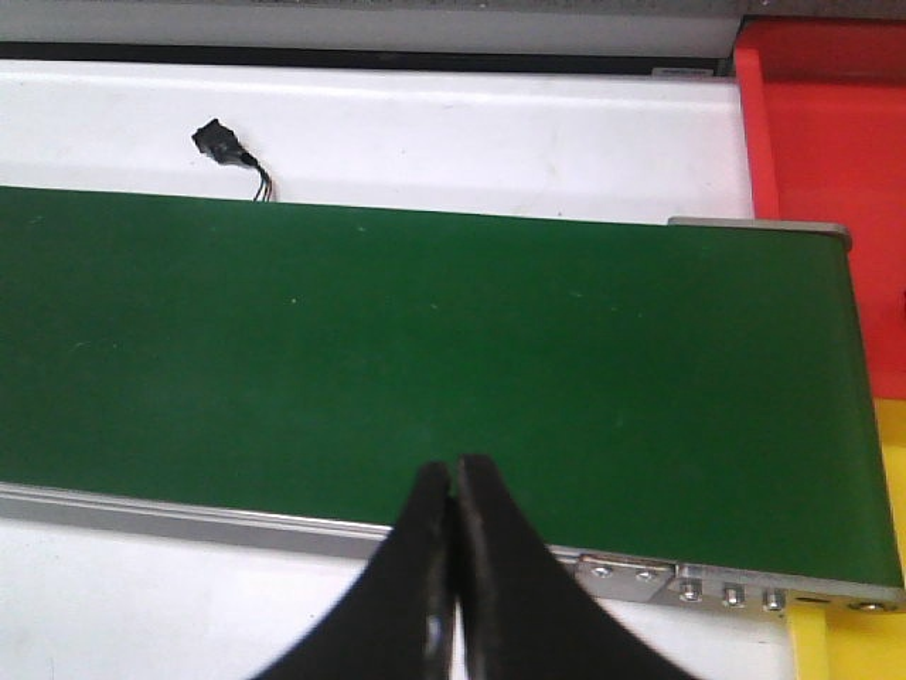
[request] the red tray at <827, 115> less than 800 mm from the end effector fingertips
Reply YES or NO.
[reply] YES
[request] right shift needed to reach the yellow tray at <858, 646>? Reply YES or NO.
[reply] YES
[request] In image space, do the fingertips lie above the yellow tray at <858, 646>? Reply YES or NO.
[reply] YES
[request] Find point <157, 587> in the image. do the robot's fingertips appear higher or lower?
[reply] higher
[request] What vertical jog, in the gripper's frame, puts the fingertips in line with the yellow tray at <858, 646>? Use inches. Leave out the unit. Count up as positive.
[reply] -6.1
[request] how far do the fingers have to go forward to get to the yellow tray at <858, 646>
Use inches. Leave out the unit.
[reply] 5.0
